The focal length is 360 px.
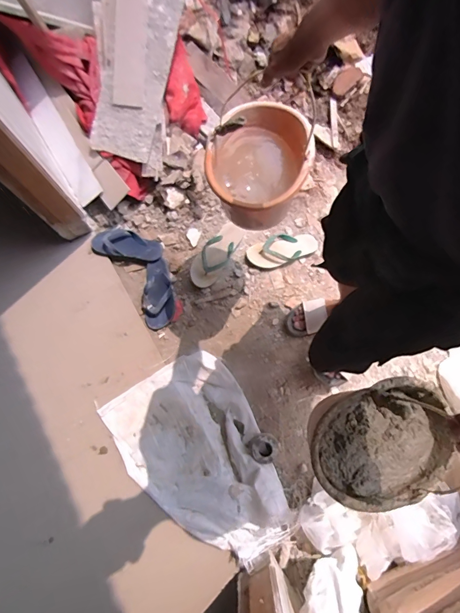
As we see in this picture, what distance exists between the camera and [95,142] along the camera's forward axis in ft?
4.025

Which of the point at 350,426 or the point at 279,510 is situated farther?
the point at 279,510

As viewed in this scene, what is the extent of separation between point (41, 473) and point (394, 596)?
40.09 inches

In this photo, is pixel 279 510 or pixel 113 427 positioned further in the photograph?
pixel 113 427

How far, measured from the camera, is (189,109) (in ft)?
4.296

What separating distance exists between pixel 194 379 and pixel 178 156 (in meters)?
0.810

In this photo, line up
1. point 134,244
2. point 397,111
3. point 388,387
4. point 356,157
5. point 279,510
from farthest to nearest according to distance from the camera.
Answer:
point 134,244, point 279,510, point 388,387, point 356,157, point 397,111

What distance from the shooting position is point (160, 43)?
3.850 feet

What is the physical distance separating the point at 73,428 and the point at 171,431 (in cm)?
31.4

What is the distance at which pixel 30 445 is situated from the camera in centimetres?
110.6

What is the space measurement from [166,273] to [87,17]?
981 millimetres

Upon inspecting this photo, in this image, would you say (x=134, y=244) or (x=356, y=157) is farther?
(x=134, y=244)

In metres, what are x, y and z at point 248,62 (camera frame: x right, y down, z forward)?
(0.075, -0.991, 1.442)

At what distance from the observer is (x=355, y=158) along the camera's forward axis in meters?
0.553

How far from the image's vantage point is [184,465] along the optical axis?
1.088 m

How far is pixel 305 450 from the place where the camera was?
1.113m

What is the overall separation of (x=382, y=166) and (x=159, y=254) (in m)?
0.999

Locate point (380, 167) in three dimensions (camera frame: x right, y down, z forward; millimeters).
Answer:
(154, -142, 365)

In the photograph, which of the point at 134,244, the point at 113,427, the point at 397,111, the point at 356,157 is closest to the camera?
the point at 397,111

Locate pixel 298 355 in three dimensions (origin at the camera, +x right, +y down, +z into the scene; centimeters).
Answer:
(22.7, 16.4, 117.7)

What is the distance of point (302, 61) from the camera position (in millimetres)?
564

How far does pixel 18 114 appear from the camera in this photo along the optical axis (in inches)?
47.29

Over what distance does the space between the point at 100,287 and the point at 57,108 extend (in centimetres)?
66.4
